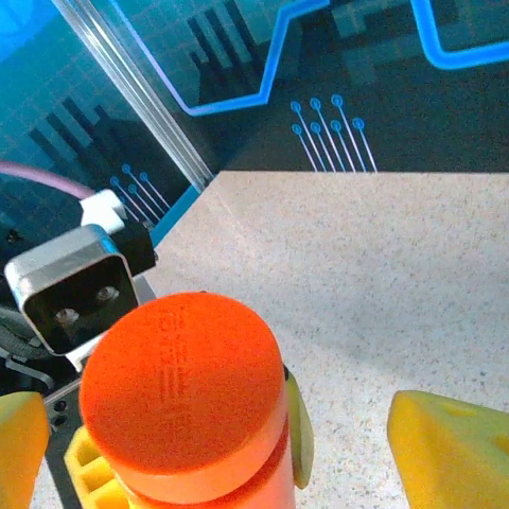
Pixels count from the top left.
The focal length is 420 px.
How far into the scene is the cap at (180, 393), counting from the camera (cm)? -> Roughly 9.1 cm from the viewpoint.
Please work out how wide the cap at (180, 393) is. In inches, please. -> Roughly 1.8 in.
